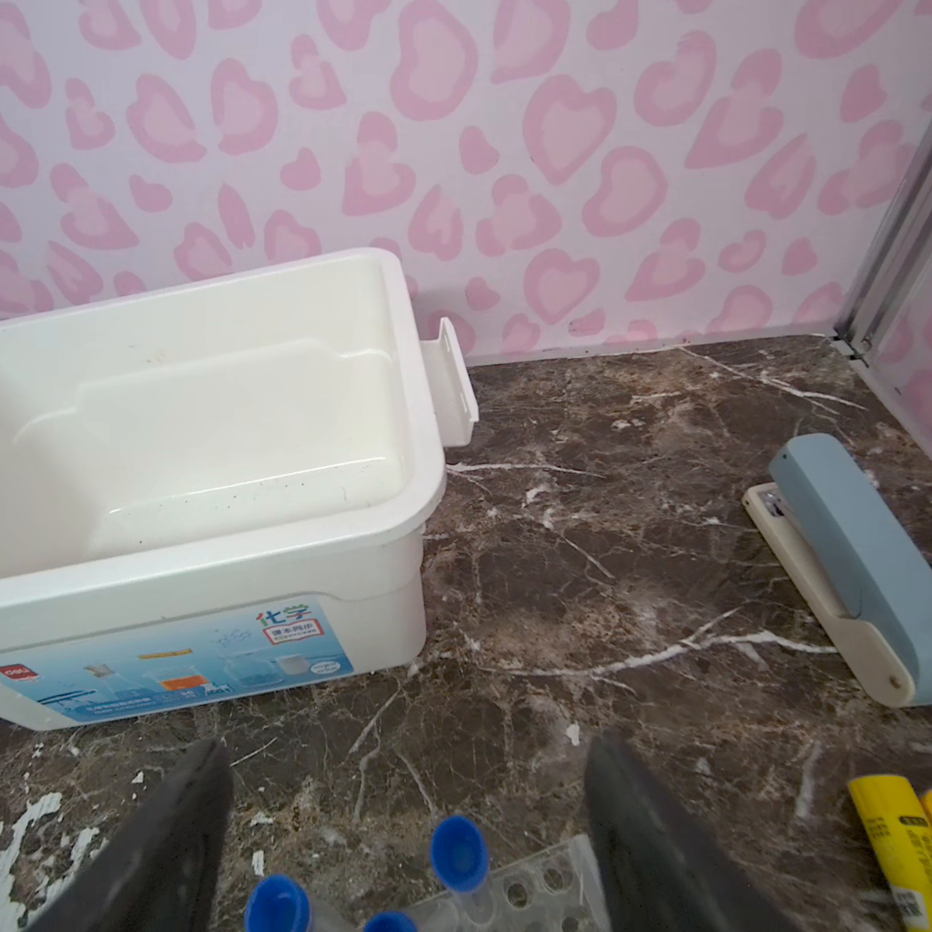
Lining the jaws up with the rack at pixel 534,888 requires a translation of 7 cm right and 20 cm down.
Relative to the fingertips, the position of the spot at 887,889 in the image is lower.
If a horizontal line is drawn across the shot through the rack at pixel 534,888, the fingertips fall above it.
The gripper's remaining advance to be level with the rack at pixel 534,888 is 8 cm.
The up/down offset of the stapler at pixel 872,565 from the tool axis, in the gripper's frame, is 9 cm down.
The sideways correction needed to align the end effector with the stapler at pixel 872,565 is 26 cm right.
